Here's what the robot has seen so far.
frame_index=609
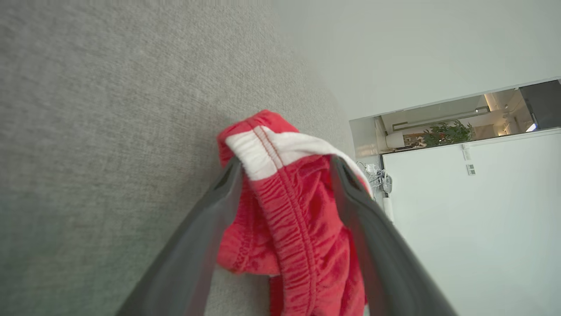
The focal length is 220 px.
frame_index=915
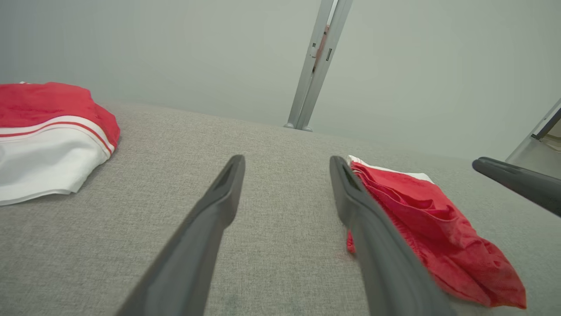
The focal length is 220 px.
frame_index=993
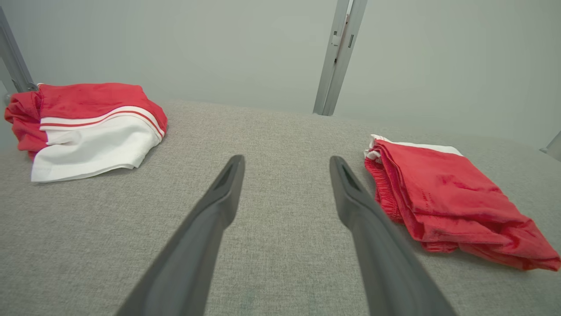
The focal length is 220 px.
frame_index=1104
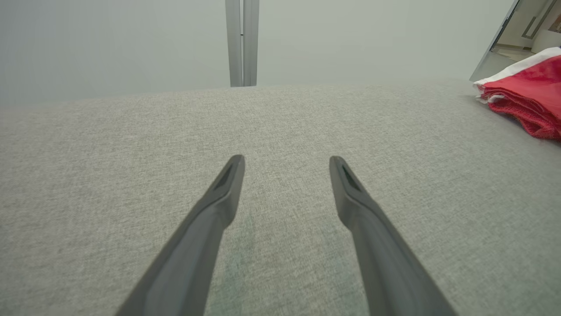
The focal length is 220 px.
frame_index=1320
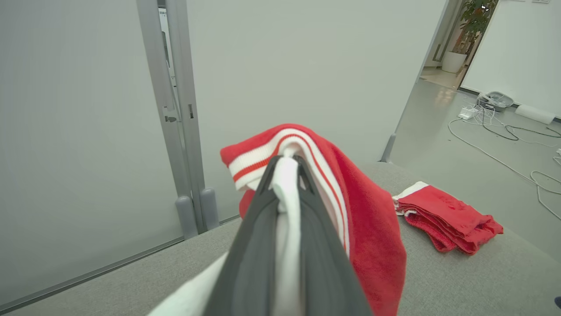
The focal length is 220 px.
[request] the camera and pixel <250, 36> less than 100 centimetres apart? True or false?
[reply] True
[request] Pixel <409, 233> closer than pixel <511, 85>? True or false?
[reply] True
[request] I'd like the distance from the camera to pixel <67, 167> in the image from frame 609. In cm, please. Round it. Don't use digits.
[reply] Seven centimetres
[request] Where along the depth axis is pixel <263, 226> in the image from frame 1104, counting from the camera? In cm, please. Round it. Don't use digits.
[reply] Thirteen centimetres
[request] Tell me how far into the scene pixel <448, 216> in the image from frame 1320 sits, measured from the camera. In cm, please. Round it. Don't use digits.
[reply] Thirty-seven centimetres
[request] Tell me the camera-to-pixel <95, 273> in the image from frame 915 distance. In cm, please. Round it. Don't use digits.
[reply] Fifteen centimetres
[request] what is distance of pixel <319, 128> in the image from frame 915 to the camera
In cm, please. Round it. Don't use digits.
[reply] Seventy-seven centimetres
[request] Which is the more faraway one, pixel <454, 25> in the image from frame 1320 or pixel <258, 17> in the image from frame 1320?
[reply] Pixel <454, 25> in the image from frame 1320
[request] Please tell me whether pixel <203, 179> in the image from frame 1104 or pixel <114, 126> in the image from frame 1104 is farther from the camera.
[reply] Pixel <114, 126> in the image from frame 1104
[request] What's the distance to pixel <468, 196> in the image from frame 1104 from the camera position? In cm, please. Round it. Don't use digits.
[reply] Sixteen centimetres
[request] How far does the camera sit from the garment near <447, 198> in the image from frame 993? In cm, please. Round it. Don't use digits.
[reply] Twenty centimetres
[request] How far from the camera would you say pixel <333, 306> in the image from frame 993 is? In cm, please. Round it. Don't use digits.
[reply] Sixteen centimetres
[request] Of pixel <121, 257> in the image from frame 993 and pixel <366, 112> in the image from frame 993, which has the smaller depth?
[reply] Pixel <121, 257> in the image from frame 993
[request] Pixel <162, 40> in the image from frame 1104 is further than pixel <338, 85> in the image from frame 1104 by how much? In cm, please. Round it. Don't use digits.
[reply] Fourteen centimetres
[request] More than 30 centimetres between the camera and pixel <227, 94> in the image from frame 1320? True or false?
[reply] True
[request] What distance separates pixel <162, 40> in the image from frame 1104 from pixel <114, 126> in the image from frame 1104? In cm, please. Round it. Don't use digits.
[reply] Thirty-eight centimetres
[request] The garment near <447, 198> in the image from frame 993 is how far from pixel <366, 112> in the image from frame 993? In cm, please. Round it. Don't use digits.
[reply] Sixty centimetres
